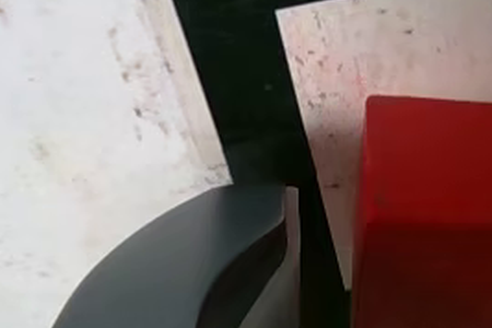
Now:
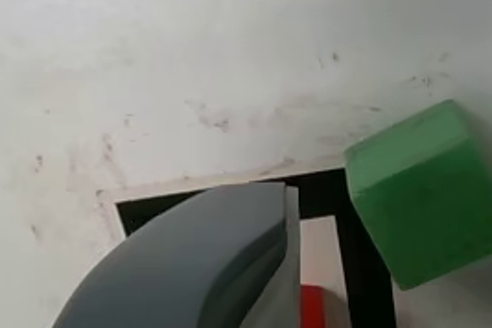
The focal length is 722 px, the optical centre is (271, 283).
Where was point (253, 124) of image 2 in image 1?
out of view
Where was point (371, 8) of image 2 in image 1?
out of view
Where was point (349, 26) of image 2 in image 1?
out of view
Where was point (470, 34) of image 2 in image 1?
out of view
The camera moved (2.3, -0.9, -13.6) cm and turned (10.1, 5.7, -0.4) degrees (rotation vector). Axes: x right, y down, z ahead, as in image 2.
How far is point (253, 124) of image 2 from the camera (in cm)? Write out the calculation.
Same point in image 1: out of view, so can't triangulate
Depth ≈ 24.9 cm
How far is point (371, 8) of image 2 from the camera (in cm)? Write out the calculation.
Same point in image 1: out of view, so can't triangulate
Depth ≈ 22.8 cm
